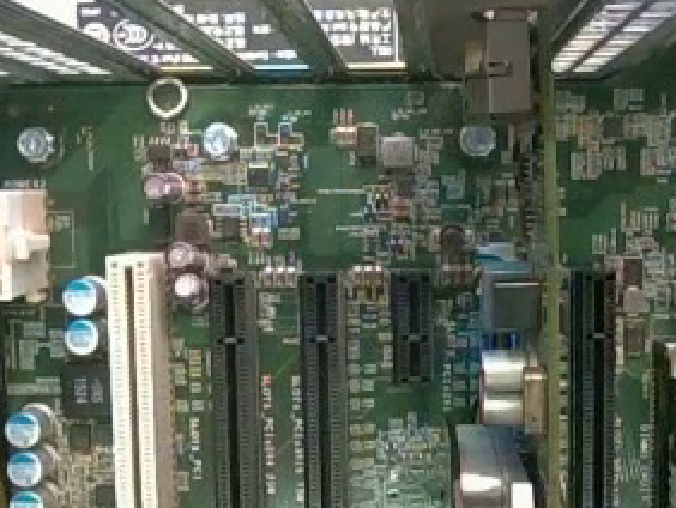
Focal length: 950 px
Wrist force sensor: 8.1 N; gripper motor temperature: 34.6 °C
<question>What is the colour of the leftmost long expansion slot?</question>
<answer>The leftmost long expansion slot is cream-white.</answer>
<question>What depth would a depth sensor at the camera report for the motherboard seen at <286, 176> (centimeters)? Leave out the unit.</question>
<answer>21.8</answer>
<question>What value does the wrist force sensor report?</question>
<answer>The wrist force sensor reports 8.1 N.</answer>
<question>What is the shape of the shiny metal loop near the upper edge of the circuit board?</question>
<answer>A round ring</answer>
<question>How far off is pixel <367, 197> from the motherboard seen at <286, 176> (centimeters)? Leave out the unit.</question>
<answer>1.9</answer>
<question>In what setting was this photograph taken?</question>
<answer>Inside an open computer case</answer>
